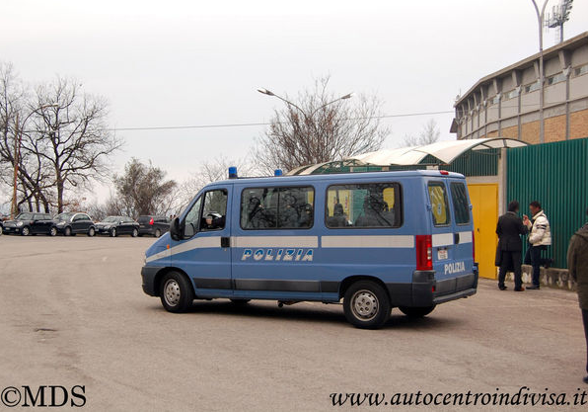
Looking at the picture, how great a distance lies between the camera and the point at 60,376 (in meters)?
6.70

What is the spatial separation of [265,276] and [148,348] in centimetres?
267

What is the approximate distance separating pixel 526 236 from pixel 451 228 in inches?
266

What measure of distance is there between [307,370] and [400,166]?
1344cm

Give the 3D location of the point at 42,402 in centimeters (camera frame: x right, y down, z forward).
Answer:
(-210, 164, 586)

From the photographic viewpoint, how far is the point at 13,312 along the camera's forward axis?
36.5 feet

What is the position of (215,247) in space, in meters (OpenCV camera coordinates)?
(-1.22, 0.65, 10.91)

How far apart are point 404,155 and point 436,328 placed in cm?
1160

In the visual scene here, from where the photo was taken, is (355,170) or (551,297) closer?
(551,297)

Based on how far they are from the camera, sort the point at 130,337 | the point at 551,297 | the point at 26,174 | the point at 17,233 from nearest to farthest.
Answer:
the point at 130,337, the point at 551,297, the point at 17,233, the point at 26,174

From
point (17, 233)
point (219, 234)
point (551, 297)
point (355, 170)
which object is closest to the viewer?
point (219, 234)

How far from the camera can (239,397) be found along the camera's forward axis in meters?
5.93

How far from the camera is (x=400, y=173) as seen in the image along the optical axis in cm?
940

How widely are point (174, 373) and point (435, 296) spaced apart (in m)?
3.86

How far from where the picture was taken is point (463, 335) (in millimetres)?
9095

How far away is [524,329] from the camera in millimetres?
9517

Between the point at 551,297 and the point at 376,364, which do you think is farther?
the point at 551,297

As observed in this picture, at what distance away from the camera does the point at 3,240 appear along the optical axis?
36876 millimetres

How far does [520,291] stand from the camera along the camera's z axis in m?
14.4

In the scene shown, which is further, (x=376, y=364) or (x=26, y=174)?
(x=26, y=174)

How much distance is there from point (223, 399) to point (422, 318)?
17.8ft

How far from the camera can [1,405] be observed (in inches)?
226

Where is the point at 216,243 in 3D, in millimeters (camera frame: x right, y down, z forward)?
(-1205, 583, 10891)
